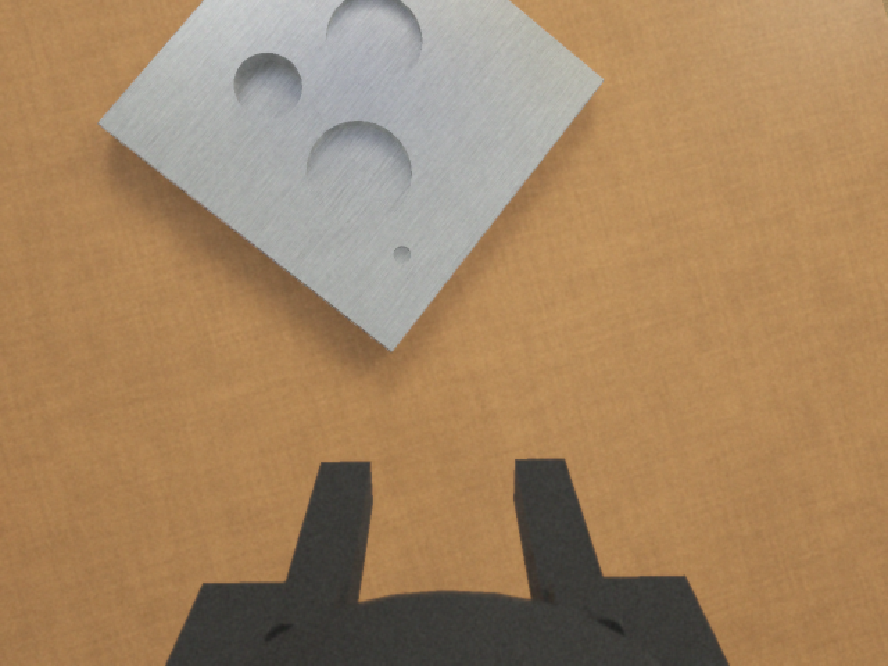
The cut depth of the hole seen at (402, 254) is 0.3 centimeters.
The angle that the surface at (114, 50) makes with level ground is 0°.
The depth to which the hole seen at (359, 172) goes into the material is 0.6 centimeters.
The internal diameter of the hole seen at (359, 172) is 4.4 centimeters.
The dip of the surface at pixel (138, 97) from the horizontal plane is 0°.
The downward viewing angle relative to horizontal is 84°.
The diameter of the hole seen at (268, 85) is 2.8 centimeters.
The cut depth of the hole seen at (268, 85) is 0.9 centimeters.
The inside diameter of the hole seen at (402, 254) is 0.7 centimeters.
